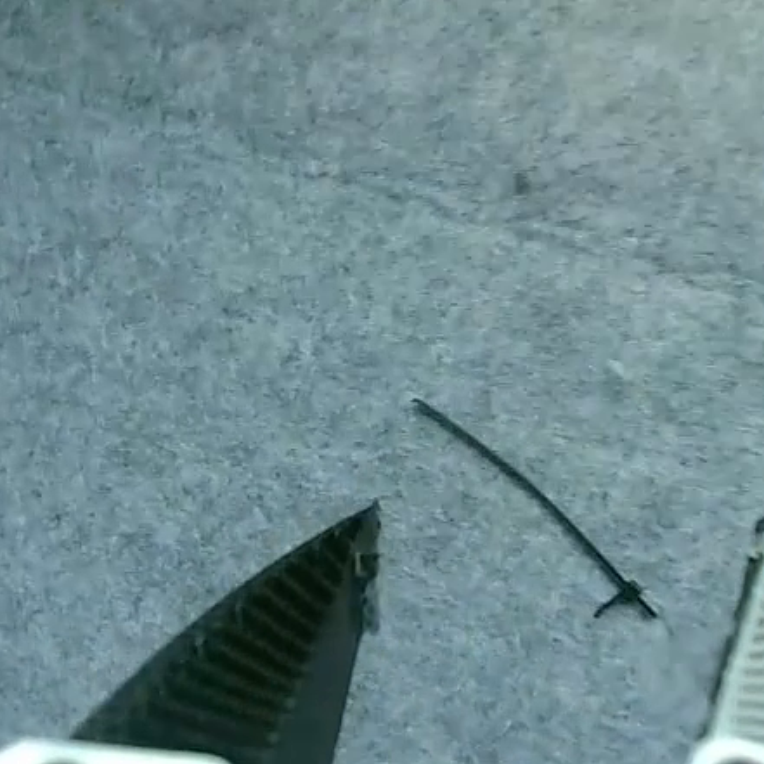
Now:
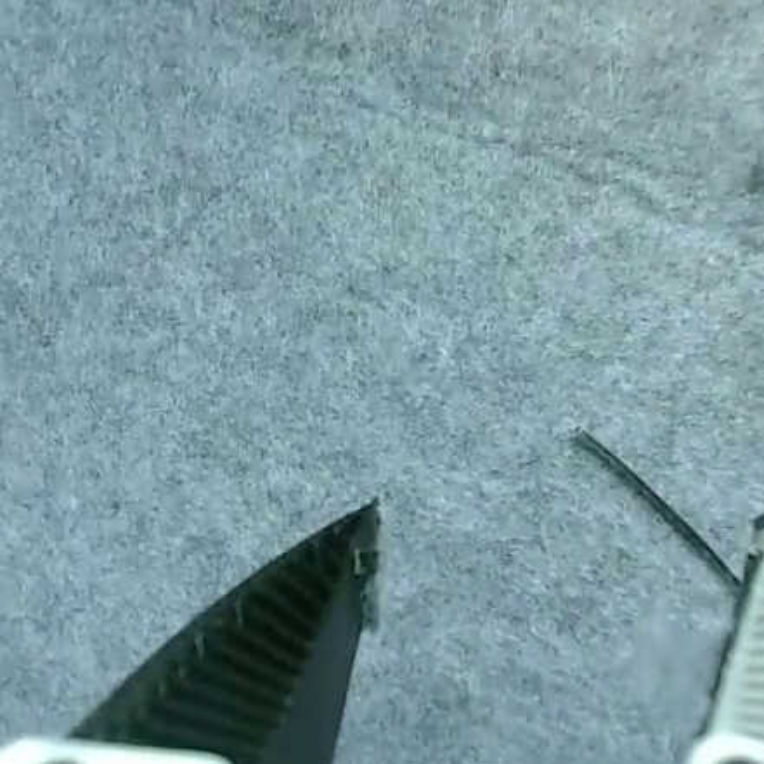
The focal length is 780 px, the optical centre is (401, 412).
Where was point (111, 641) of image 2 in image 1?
[69, 633]
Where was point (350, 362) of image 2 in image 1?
[233, 370]
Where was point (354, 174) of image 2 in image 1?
[214, 214]
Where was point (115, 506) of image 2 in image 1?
[57, 518]
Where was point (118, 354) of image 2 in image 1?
[43, 388]
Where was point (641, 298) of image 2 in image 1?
[450, 288]
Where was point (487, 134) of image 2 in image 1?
[314, 170]
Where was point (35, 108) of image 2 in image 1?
out of view
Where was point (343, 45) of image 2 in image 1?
[190, 111]
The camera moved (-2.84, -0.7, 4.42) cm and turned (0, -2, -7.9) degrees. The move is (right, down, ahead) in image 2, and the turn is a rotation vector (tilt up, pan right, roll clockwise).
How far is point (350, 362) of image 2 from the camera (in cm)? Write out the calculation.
Match in image 1: (233, 370)
Lens distortion: small
Without the rotation = (233, 370) rotated by (0, 2, 7.9) degrees = (268, 350)
Disparity in x = 268 - 350 = -82 px
Pixels from centre = 268 - 401 = -133 px
Depth = (focal length * move right - pixels from centre * move ahead) / disparity = (780 * (-2.84) - (-133) * 4.42) / (-82) = (-2215.2 - (-587.86)) / (-82) = -1627.34 / (-82) = 19.8 cm
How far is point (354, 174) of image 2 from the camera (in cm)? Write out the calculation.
Match in image 1: (214, 214)
Lens distortion: small
Without the rotation = (214, 214) rotated by (0, 2, 7.9) degrees = (271, 194)
Disparity in x = 271 - 354 = -83 px
Pixels from centre = 271 - 401 = -130 px
Depth = (focal length * move right - pixels from centre * move ahead) / disparity = (780 * (-2.84) - (-130) * 4.42) / (-83) = (-2215.2 - (-574.6)) / (-83) = -1640.6 / (-83) = 19.8 cm
